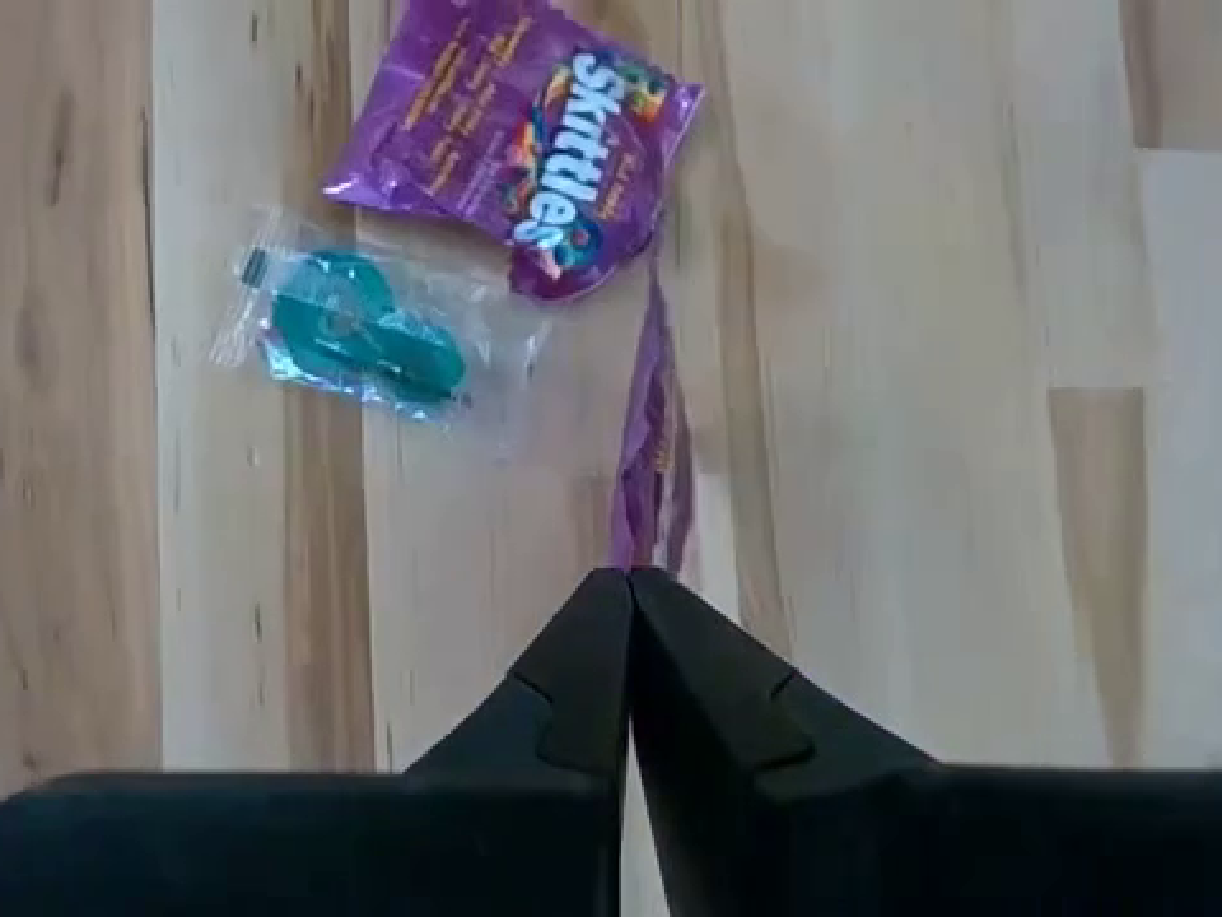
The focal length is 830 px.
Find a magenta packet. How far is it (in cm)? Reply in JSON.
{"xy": [520, 126], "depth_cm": 19.4}
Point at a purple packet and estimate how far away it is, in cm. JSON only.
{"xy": [668, 500], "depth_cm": 20.0}
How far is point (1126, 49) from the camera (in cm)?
23.8
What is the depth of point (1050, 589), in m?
0.217
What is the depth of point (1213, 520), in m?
0.229
